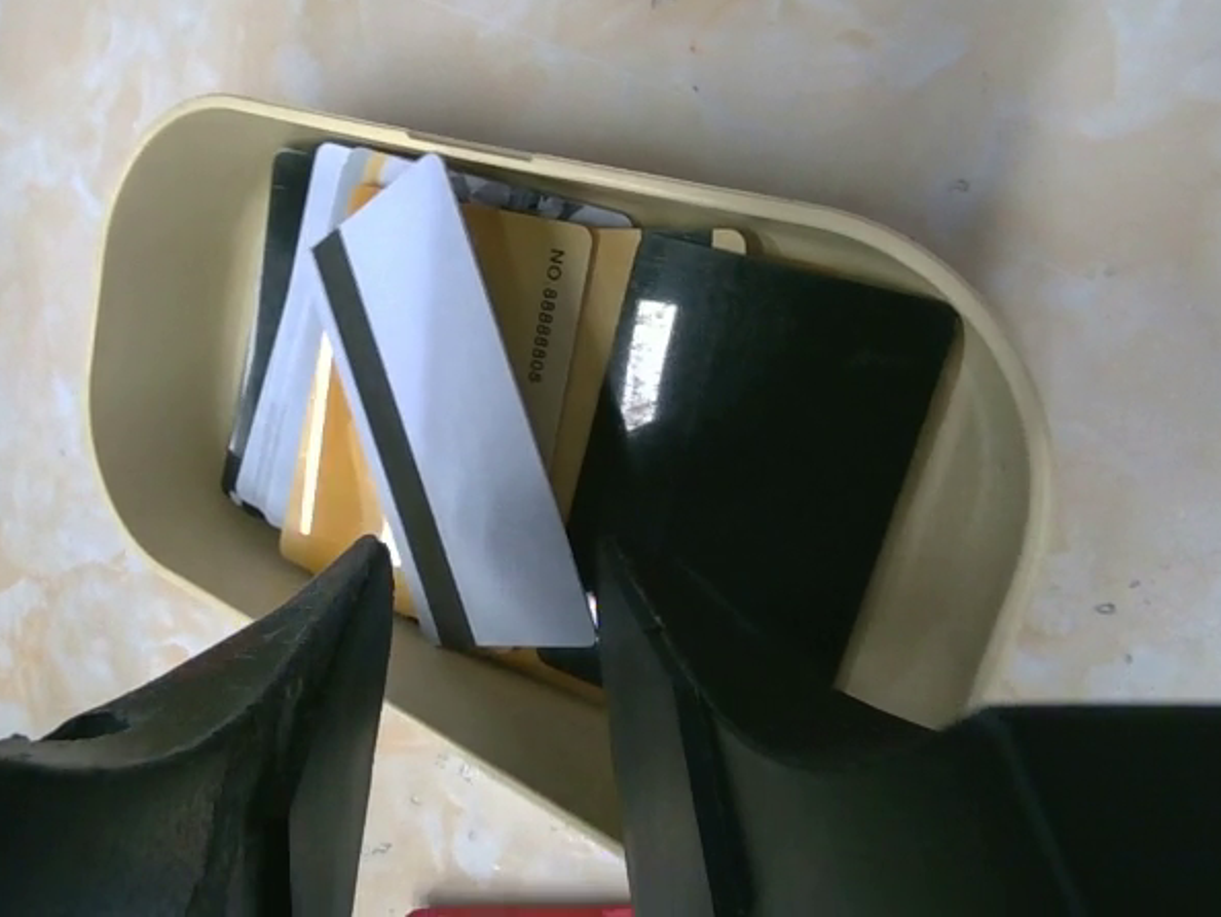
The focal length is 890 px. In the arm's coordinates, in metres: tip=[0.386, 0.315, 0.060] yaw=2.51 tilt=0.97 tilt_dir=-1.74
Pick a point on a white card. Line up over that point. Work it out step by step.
White card: pixel (440, 424)
Where the gripper would land: (537, 541)
Gap right in the picture ≈ -0.020 m
Gap up in the picture ≈ 0.021 m
Picture right, in the arm's axes = (cos(yaw), sin(yaw)) = (cos(2.51), sin(2.51)) = (-0.807, 0.590)
Picture up, in the arm's axes = (-sin(yaw), cos(yaw)) = (-0.590, -0.807)
Move = gap right × picture right + gap up × picture up = -0.020 × (-0.807, 0.590) + 0.021 × (-0.590, -0.807) = (0.004, -0.029) m
Target = tip + move = (0.386, 0.315) + (0.004, -0.029) = (0.390, 0.286) m
Length of the move = √(0.004² + (-0.029)²) = 0.029 m
Lined up to begin with (within 0.02 m)? 0.029 ≥ 0.02, so no
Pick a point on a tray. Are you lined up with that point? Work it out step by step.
Tray: pixel (153, 342)
Where the gripper would land: (537, 541)
Gap right in the picture ≈ -0.104 m
Gap up in the picture ≈ 0.038 m
Picture right, in the arm's axes = (cos(yaw), sin(yaw)) = (cos(2.51), sin(2.51)) = (-0.807, 0.590)
Picture up, in the arm's axes = (-sin(yaw), cos(yaw)) = (-0.590, -0.807)
Move = gap right × picture right + gap up × picture up = -0.104 × (-0.807, 0.590) + 0.038 × (-0.590, -0.807) = (0.062, -0.092) m
Target = tip + move = (0.386, 0.315) + (0.062, -0.092) = (0.448, 0.223) m
Length of the move = √(0.062² + (-0.092)²) = 0.111 m
Lined up (within 0.02 m)? 0.111 ≥ 0.02, so no
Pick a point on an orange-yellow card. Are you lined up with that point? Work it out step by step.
Orange-yellow card: pixel (543, 321)
Where the gripper would land: (537, 541)
Gap right in the picture ≈ -0.003 m
Gap up in the picture ≈ 0.040 m
Picture right, in the arm's axes = (cos(yaw), sin(yaw)) = (cos(2.51), sin(2.51)) = (-0.807, 0.590)
Picture up, in the arm's axes = (-sin(yaw), cos(yaw)) = (-0.590, -0.807)
Move = gap right × picture right + gap up × picture up = -0.003 × (-0.807, 0.590) + 0.040 × (-0.590, -0.807) = (-0.021, -0.034) m
Target = tip + move = (0.386, 0.315) + (-0.021, -0.034) = (0.365, 0.281) m
Length of the move = √((-0.021)² + (-0.034)²) = 0.040 m
Lined up (within 0.02 m)? 0.040 ≥ 0.02, so no
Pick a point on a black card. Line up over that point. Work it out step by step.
Black card: pixel (759, 424)
Where the gripper would land: (537, 541)
Gap right in the picture ≈ 0.035 m
Gap up in the picture ≈ 0.022 m
Picture right, in the arm's axes = (cos(yaw), sin(yaw)) = (cos(2.51), sin(2.51)) = (-0.807, 0.590)
Picture up, in the arm's axes = (-sin(yaw), cos(yaw)) = (-0.590, -0.807)
Move = gap right × picture right + gap up × picture up = 0.035 × (-0.807, 0.590) + 0.022 × (-0.590, -0.807) = (-0.041, 0.003) m
Target = tip + move = (0.386, 0.315) + (-0.041, 0.003) = (0.345, 0.318) m
Length of the move = √((-0.041)² + 0.003²) = 0.041 m
Lined up to begin with (within 0.02 m)? 0.041 ≥ 0.02, so no
